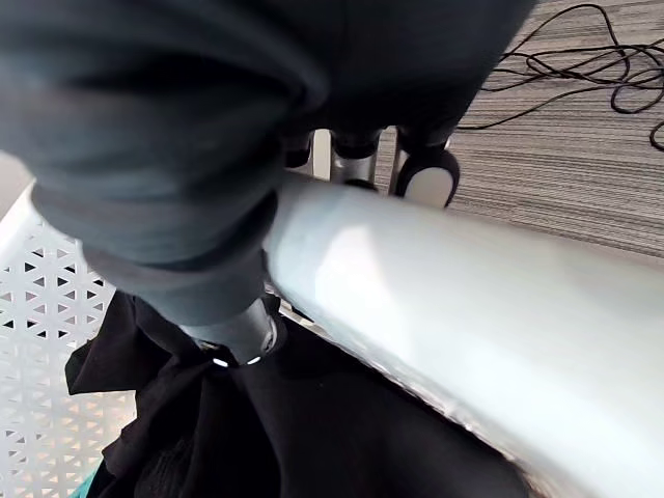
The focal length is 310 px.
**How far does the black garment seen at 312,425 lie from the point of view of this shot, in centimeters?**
Approximately 11.6 cm.

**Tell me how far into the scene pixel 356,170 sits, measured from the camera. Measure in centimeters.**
Roughly 11.5 cm.

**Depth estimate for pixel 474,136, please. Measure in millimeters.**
Around 747 mm.

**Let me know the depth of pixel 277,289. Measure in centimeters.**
That's 8.6 cm.

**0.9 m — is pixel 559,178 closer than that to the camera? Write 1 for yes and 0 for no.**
1

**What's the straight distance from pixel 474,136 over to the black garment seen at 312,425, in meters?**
It's about 0.811 m.

